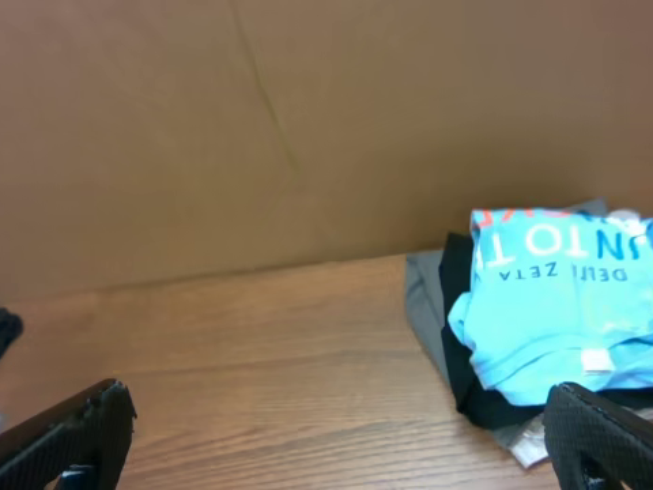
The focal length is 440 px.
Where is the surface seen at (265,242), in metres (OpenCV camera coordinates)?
(-0.096, -0.003, 0.707)

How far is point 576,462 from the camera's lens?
82 mm

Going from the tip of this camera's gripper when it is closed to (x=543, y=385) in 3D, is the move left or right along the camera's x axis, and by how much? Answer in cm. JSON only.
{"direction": "right", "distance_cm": 20.6}

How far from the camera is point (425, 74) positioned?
0.47 metres

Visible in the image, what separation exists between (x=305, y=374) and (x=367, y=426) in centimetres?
11.4

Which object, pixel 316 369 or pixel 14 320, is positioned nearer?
pixel 316 369

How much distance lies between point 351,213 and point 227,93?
250 millimetres

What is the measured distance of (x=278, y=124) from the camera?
1.713 feet

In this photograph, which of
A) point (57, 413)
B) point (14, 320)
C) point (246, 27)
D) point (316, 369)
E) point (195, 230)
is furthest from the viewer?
point (14, 320)

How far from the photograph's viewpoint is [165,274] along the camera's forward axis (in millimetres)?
779

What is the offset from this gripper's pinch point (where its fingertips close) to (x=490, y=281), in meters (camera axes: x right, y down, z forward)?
(0.174, 0.004, 0.373)

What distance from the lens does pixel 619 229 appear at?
492 mm

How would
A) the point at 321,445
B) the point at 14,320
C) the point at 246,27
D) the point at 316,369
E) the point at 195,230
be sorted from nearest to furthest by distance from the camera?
the point at 246,27
the point at 321,445
the point at 316,369
the point at 195,230
the point at 14,320

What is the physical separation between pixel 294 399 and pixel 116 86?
0.44 meters

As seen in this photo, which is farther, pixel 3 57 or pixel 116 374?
pixel 116 374

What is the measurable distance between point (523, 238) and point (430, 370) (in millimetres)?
217

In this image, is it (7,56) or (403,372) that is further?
(403,372)

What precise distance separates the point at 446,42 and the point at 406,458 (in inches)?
18.46

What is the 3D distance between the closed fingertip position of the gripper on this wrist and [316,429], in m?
0.52

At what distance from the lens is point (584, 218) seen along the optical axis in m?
0.49

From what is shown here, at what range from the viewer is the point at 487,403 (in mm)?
454

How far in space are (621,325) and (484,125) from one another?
264 mm

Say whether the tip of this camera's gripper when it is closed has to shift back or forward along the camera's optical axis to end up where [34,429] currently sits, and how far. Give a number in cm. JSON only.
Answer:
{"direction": "back", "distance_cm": 2.5}

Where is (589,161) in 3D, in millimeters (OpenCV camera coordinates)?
(347, -110, 568)

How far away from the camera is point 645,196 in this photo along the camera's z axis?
0.62 metres

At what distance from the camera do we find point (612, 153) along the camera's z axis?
0.56 metres

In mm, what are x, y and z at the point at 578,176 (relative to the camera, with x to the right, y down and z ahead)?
(345, -94, 590)
